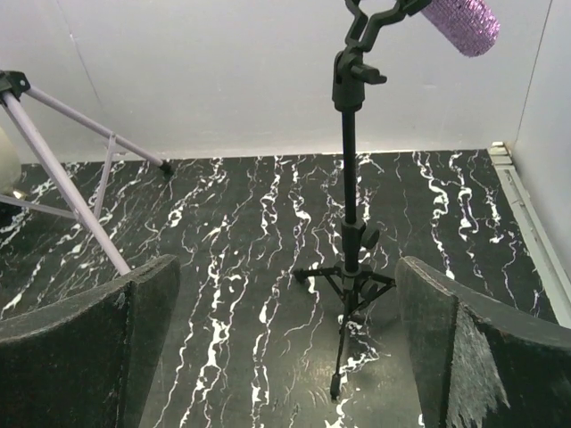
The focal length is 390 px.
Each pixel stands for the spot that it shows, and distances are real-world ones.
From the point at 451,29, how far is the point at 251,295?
1.237 ft

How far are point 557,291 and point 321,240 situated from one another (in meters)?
0.307

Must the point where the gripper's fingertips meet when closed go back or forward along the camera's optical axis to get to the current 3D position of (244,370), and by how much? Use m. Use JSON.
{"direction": "forward", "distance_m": 0.288}

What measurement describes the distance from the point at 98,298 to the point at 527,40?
0.703 metres

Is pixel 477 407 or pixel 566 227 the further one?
pixel 566 227

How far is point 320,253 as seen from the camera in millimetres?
551

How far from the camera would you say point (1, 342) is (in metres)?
0.068

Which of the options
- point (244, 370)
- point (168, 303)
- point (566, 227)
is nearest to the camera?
point (168, 303)

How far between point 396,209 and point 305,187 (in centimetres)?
16.2

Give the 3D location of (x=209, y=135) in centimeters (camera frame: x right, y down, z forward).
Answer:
(-15.2, -15.6, 78.4)

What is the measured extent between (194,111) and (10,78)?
1.068 ft

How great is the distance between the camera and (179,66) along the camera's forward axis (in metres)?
0.705

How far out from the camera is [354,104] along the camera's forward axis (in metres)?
0.276

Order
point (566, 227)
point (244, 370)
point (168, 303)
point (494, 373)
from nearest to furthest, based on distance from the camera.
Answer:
point (494, 373), point (168, 303), point (244, 370), point (566, 227)

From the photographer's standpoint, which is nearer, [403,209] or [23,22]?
[403,209]

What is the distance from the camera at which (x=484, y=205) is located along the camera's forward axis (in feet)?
1.891

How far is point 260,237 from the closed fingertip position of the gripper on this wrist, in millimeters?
447

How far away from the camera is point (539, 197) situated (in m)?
0.567

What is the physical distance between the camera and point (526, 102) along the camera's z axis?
628 mm

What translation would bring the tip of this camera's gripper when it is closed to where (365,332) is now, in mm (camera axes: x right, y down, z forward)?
(94, 120, 300)

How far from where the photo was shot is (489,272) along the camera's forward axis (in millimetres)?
483

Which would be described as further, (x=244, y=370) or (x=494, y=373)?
(x=244, y=370)

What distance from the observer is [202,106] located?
0.747 meters

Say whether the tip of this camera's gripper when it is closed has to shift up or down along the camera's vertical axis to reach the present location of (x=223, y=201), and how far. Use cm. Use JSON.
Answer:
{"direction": "up", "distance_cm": 4.0}

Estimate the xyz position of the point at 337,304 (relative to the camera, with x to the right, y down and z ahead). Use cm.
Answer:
(6.6, 11.4, 48.3)

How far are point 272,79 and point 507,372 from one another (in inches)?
26.76

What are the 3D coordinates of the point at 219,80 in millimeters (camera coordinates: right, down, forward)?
(-120, -241, 709)
